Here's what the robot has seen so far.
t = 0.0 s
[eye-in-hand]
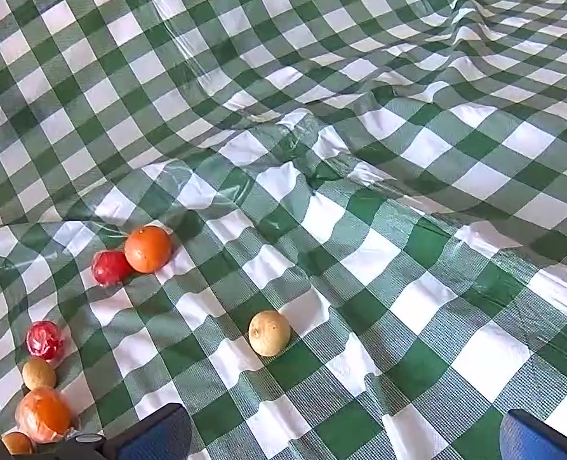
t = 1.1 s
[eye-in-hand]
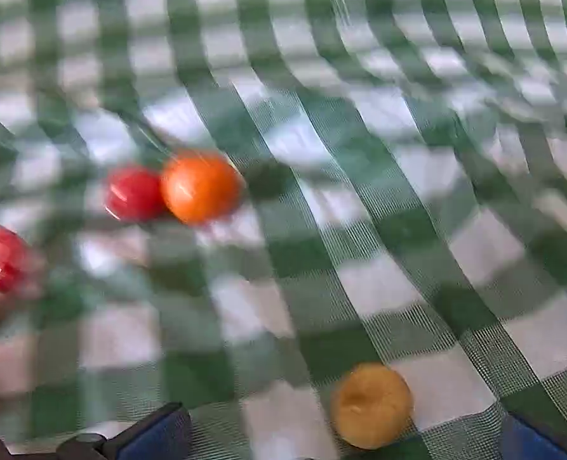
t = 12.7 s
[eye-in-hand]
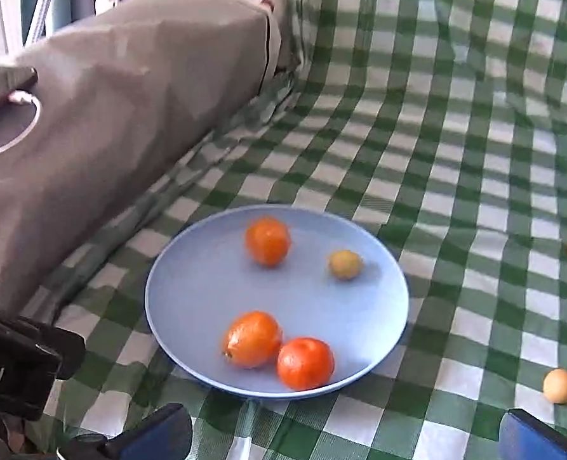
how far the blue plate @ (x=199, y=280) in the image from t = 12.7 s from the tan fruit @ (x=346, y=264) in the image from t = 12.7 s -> Roughly 11.7 cm.
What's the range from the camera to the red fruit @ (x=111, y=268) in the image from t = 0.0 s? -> Roughly 36.3 cm.
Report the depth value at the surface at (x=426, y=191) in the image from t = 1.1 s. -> Roughly 22.8 cm.
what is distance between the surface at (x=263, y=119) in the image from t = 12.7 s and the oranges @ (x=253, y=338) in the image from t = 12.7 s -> Roughly 36.6 cm.
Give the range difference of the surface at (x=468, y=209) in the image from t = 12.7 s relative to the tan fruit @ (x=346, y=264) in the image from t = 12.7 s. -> Roughly 10.3 cm.
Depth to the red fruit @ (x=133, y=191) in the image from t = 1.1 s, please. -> Roughly 23.4 cm.
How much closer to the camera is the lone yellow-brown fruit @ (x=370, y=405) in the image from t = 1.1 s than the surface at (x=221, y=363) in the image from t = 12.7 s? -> 17.8 cm.
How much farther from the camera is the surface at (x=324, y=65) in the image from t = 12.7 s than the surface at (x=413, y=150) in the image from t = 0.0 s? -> 31.2 cm.
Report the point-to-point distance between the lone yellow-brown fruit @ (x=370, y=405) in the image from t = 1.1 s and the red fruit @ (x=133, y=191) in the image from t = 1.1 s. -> Roughly 16.1 cm.
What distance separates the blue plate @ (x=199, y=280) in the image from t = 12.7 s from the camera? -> Roughly 37.1 cm.
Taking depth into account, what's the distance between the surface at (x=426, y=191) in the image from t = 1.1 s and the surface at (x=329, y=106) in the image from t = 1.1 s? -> Roughly 8.4 cm.
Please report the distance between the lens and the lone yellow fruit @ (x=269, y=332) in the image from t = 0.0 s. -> Roughly 26.7 cm.
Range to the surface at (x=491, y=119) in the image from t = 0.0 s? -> Roughly 35.2 cm.
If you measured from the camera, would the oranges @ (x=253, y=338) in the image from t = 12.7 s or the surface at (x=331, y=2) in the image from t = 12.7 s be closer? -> The oranges @ (x=253, y=338) in the image from t = 12.7 s.
